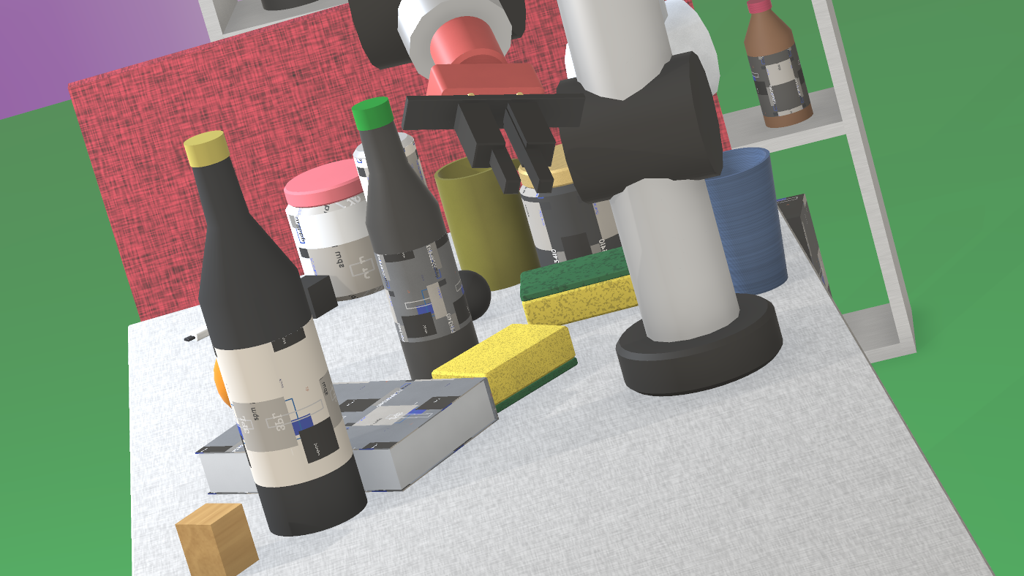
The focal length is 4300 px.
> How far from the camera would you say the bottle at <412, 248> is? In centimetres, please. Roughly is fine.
337 cm
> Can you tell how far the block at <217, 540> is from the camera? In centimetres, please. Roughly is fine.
310 cm
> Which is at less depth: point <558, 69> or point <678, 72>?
point <678, 72>
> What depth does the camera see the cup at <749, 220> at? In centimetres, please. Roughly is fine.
339 cm
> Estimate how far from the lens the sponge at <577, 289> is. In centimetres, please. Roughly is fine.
346 cm
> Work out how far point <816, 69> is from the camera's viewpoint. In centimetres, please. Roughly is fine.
689 cm
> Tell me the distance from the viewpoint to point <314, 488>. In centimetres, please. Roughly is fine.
315 cm
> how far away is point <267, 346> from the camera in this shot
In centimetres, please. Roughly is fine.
312 cm
